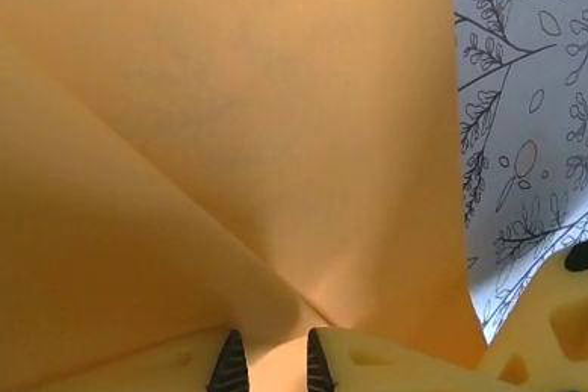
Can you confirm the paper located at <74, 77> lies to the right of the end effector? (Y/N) N
